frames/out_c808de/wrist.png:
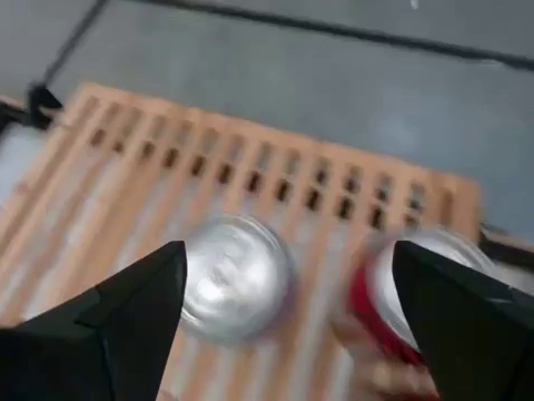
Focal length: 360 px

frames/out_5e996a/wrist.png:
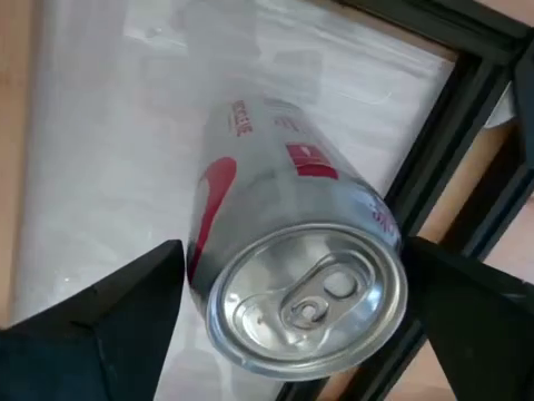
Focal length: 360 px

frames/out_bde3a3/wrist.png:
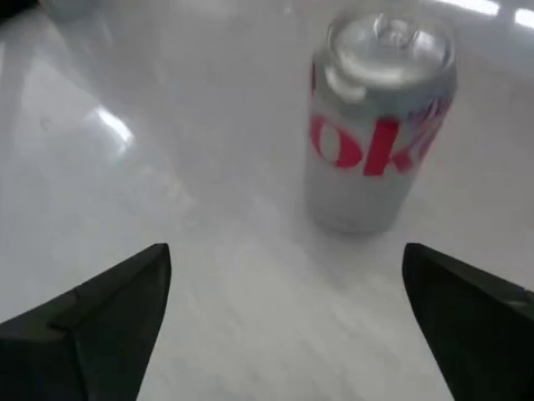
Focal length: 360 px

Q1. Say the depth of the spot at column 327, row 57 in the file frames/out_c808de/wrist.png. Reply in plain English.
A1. The camera is 1632 millimeters from the spot at column 327, row 57 in the file frames/out_c808de/wrist.png.

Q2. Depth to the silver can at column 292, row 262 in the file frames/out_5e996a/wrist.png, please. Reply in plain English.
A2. Roughly 90 millimeters.

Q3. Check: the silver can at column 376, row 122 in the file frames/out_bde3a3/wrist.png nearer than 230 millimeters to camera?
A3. Yes.

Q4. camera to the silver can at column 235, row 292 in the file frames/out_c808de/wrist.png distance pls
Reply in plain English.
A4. 163 millimeters from the camera.

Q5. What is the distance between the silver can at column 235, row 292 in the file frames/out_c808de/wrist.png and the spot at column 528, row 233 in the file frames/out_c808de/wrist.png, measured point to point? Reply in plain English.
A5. Just about 1440 millimeters.

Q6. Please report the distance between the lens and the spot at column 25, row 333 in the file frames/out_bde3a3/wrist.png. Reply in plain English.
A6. That's 57 millimeters.

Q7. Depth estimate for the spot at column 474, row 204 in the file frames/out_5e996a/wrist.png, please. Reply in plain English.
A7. That's 246 millimeters.

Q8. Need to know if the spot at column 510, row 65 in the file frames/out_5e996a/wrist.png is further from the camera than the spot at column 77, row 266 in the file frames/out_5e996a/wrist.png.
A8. No.

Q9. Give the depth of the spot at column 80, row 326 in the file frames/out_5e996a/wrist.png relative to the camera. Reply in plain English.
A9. About 60 millimeters.

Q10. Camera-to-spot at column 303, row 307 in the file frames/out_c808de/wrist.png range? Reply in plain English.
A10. Roughly 273 millimeters from the viewpoint.

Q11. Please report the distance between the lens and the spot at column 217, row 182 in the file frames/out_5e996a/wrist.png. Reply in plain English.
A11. I'd estimate 110 millimeters.

